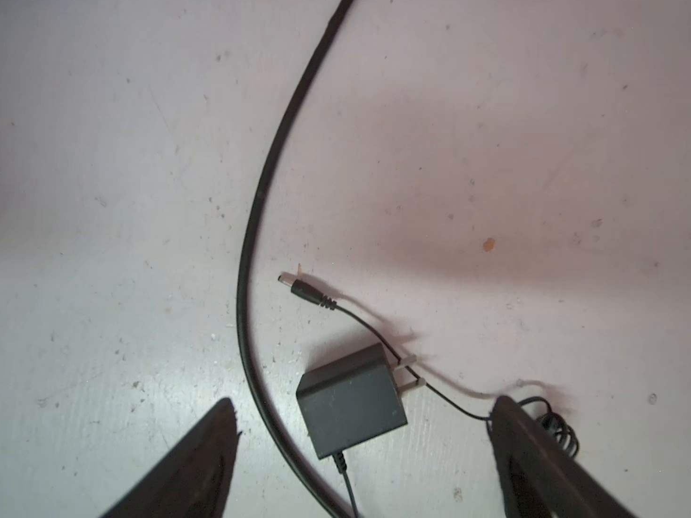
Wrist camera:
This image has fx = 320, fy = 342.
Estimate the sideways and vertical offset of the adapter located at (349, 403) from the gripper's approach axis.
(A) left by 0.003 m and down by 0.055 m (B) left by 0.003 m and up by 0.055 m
(A) left by 0.003 m and down by 0.055 m

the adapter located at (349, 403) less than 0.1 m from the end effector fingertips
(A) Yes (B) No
(A) Yes

